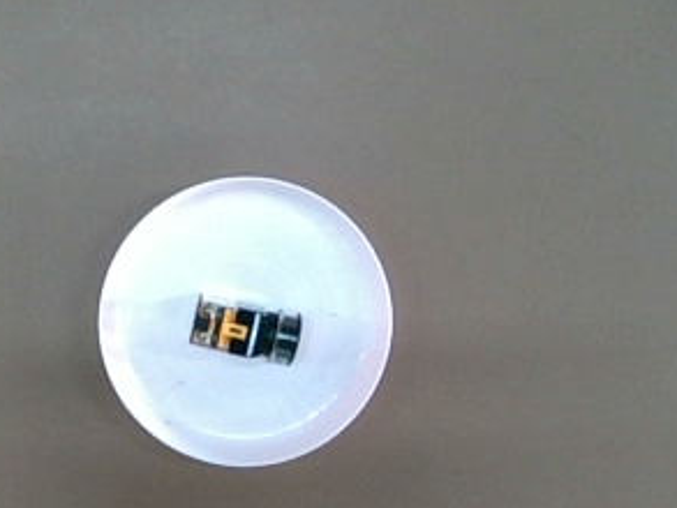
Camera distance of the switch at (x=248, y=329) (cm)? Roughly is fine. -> 55
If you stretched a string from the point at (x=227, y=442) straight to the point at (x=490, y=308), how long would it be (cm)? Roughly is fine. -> 19
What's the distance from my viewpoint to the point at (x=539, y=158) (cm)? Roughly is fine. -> 60
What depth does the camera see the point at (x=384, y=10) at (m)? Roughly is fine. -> 0.58
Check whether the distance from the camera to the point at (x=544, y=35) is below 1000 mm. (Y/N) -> Y
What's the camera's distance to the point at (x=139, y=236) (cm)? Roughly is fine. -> 56
